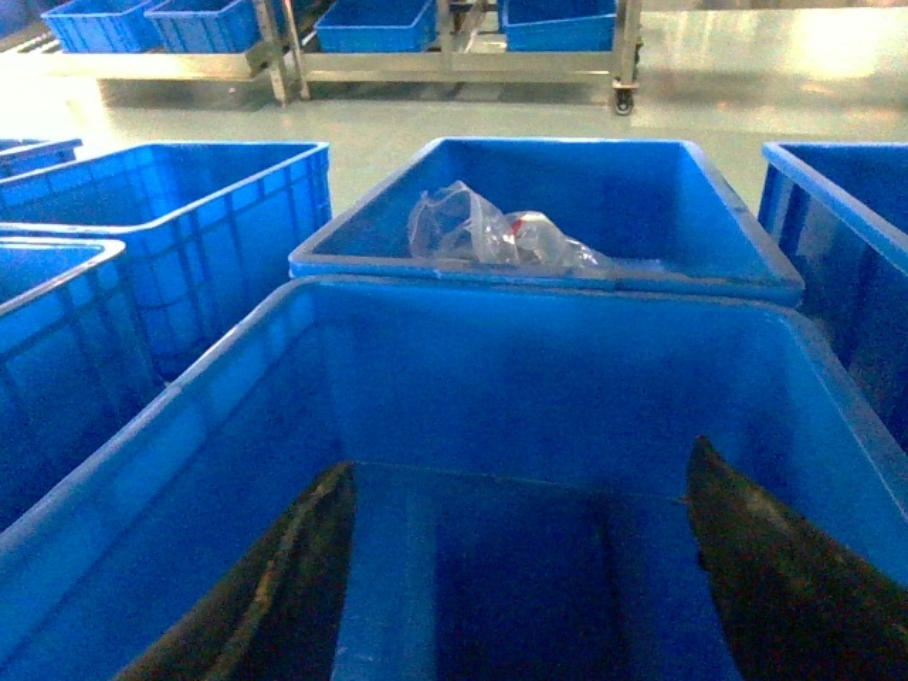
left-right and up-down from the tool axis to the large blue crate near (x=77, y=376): left by 289 millimetres, down by 156 millimetres
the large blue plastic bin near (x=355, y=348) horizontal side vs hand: left
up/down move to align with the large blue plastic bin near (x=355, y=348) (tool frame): down by 131 millimetres
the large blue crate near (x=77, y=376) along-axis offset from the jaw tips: 279 millimetres
